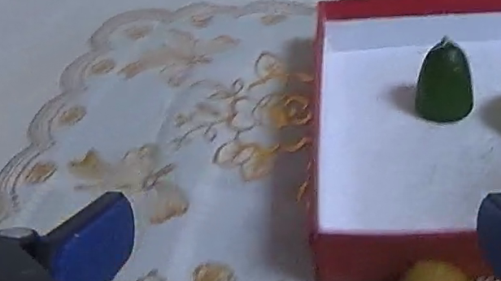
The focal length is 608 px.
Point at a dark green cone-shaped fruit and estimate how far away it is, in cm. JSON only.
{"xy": [442, 82], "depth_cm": 29.9}
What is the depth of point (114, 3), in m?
0.473
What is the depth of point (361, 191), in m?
0.270
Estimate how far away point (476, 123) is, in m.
0.302
